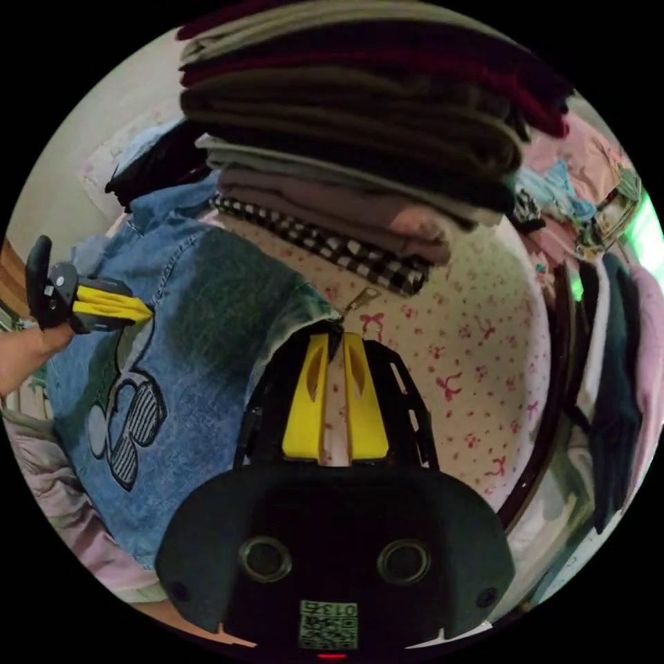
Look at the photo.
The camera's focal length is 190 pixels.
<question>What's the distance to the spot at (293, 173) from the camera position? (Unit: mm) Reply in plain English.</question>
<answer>From where the picture was taken, the spot at (293, 173) is about 169 mm away.</answer>
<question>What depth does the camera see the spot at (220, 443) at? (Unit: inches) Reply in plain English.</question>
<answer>Looking through the camera, the spot at (220, 443) is about 6.1 in away.</answer>
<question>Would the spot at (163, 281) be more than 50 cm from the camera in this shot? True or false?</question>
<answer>false</answer>
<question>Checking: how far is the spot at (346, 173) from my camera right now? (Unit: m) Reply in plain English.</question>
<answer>Along the camera's viewing axis, the spot at (346, 173) is 0.152 m out.</answer>
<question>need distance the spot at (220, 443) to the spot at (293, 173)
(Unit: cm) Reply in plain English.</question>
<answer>The spot at (220, 443) and the spot at (293, 173) sit about 29.4 cm from each other.</answer>
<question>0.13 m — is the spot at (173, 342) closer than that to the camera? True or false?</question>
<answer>false</answer>
